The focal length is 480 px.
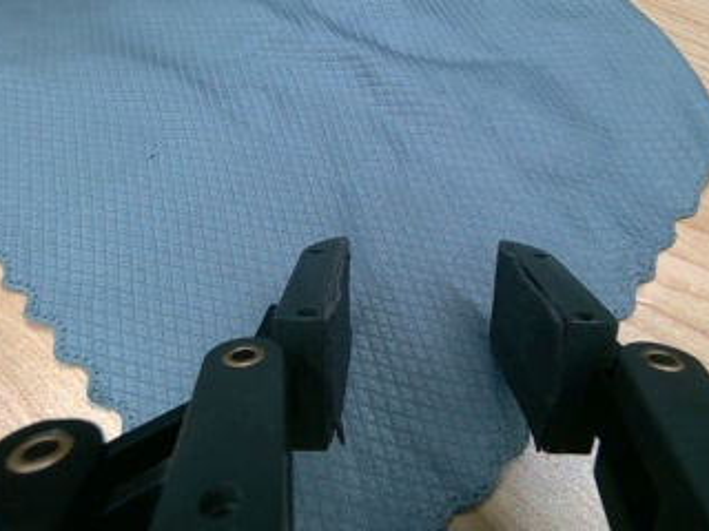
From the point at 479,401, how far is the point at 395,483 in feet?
0.080

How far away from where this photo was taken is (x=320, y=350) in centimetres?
7.1

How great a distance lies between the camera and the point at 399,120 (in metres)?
0.144

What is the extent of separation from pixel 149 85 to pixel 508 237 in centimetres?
12.0

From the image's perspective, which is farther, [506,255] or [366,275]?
[366,275]

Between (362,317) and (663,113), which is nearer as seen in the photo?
(362,317)

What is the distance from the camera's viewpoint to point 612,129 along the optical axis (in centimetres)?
14.0

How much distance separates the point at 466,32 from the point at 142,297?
135mm

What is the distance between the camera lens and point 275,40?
6.49 inches

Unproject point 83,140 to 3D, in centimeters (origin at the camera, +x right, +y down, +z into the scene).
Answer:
(-7.8, -3.6, 14.4)

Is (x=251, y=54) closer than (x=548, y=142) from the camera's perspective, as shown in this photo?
No

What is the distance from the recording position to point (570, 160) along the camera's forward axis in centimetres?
13.4

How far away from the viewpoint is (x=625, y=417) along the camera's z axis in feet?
0.195

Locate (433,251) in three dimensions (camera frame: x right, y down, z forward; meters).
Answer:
(0.020, -0.004, 0.121)

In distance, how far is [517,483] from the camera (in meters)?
0.093

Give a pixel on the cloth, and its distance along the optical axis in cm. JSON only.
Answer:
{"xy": [247, 133], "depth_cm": 14.3}

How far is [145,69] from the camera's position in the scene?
6.26 inches

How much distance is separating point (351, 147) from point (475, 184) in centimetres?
3.7
